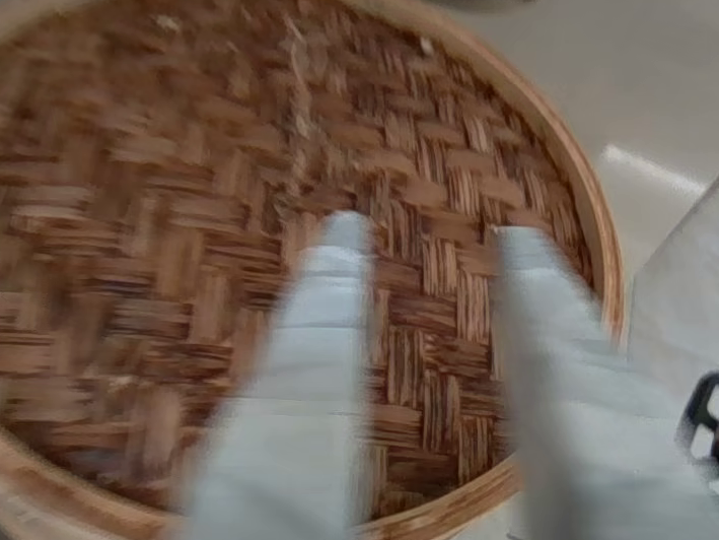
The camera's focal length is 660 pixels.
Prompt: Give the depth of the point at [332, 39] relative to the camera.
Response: 30.5 cm or so.

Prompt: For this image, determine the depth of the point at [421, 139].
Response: It's 28.7 cm away.

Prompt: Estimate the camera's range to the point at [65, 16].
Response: Around 27.4 cm.

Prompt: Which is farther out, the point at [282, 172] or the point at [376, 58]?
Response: The point at [376, 58] lies farther out.

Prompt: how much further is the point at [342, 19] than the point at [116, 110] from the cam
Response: Roughly 5.6 cm farther from the camera.

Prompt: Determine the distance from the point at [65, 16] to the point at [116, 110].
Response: Straight line: 5.4 cm.

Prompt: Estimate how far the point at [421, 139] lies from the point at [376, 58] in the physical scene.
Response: 4.9 cm or so.

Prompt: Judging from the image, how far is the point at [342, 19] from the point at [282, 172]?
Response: About 9.7 cm apart.

